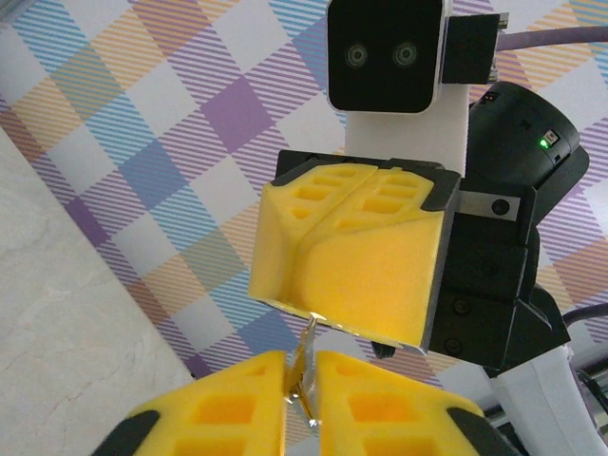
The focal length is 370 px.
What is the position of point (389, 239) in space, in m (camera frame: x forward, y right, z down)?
(0.081, 0.020, 0.002)

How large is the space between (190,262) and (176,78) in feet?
1.002

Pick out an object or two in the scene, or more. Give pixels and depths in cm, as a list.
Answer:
- thin silvery key (306,356): 8.8 cm

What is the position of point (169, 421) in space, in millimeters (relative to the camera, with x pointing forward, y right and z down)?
(61, -21, 32)

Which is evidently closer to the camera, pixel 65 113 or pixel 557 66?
pixel 557 66

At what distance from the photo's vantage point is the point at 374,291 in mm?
81

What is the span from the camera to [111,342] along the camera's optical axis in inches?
20.14

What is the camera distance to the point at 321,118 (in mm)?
587

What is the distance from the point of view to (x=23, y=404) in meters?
0.371

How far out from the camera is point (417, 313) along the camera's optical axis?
8.7 cm

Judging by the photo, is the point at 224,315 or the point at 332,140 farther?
the point at 224,315

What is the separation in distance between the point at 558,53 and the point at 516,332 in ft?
1.711

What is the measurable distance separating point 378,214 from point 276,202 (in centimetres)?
2.6

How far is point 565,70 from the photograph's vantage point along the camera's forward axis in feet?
1.789

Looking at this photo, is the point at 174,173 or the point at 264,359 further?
the point at 174,173

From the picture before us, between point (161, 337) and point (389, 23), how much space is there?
0.598 meters

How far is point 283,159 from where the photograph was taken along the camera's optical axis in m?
0.160

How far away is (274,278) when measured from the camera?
0.273 feet
